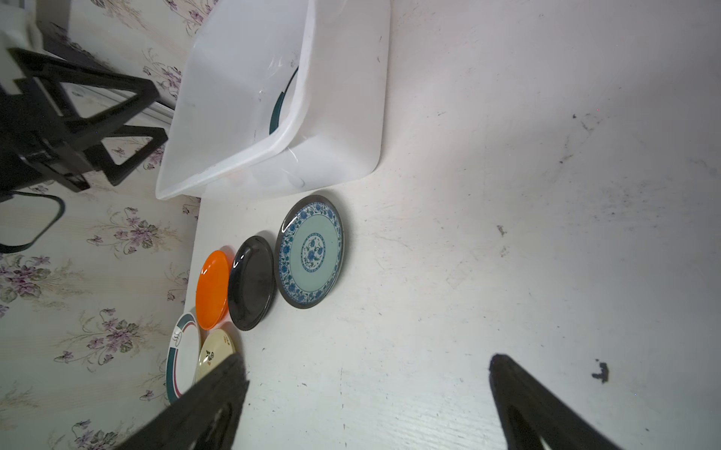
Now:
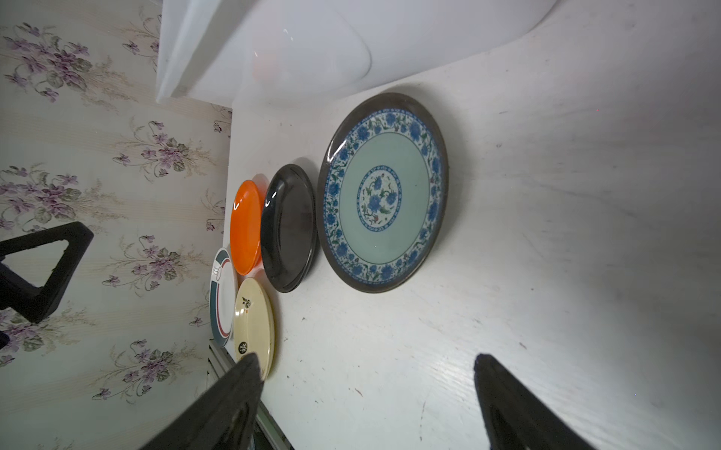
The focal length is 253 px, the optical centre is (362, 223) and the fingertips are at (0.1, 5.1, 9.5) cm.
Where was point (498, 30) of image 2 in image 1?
[357, 172]
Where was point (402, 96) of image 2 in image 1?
[321, 197]
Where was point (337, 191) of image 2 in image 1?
[288, 250]
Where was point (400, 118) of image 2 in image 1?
[323, 207]
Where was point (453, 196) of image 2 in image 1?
[348, 246]
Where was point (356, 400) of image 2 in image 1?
[303, 391]
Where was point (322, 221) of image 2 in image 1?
[278, 271]
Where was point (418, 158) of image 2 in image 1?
[332, 228]
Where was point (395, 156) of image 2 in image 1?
[321, 227]
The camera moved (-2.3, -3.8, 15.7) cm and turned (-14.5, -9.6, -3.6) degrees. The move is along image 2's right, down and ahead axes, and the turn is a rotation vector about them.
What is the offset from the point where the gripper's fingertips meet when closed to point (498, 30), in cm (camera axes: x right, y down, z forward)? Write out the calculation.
Match in image 1: (357, 172)
Lens distortion: small
Corrected for the turn = (357, 172) rotated by (14.5, 9.6, 3.6) degrees = (407, 100)
Disparity in x = 407 - 498 = -91 px
Pixels from centre = 407 - 362 = 45 px
Depth = (focal length * move right - pixels from centre * move ahead) / disparity = (253 * (-2.3) - 45 * 15.7) / (-91) = (-581.9 - 706.5) / (-91) = -1288.4 / (-91) = 14.2 cm
Right of the camera: about 7.6 cm
Down from the camera: about -10.1 cm
From the fingertips = (right, down, depth) - fingertips = (7.6, -10.1, 14.2) - (0.1, 5.1, 9.5) = (7.5, -15.2, 4.7) cm
Between the fingers? no
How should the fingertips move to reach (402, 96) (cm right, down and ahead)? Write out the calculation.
Match in image 1: (321, 197)
Lens distortion: small
Corrected for the turn = (321, 197) rotated by (14.5, 9.6, 3.6) degrees = (367, 128)
Disparity in x = 367 - 402 = -35 px
Pixels from centre = 367 - 362 = 5 px
Depth = (focal length * move right - pixels from centre * move ahead) / disparity = (253 * (-2.3) - 5 * 15.7) / (-35) = (-581.9 - 78.5) / (-35) = -660.4 / (-35) = 18.9 cm
Right of the camera: about 3.0 cm
Down from the camera: about -8.8 cm
From the fingertips = (right, down, depth) - fingertips = (3.0, -8.8, 18.9) - (0.1, 5.1, 9.5) = (2.9, -13.9, 9.4) cm
Between the fingers? no
